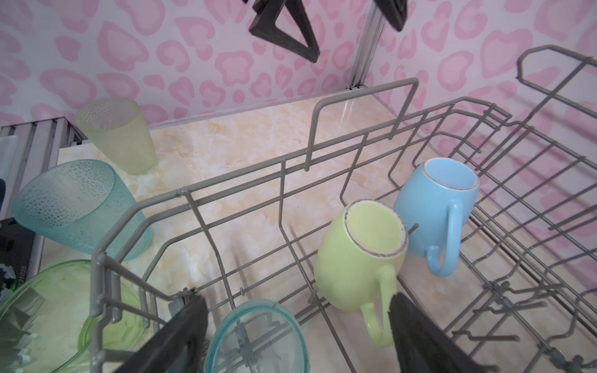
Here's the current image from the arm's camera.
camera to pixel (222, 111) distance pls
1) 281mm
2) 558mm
2
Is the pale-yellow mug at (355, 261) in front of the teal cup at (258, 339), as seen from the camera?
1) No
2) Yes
1
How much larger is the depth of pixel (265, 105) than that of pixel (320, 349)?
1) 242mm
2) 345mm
2
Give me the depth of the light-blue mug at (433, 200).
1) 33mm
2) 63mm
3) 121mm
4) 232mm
4
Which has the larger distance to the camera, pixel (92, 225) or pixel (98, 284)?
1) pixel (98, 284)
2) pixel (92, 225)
2
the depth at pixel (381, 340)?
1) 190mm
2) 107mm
1
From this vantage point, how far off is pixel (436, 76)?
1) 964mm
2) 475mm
2
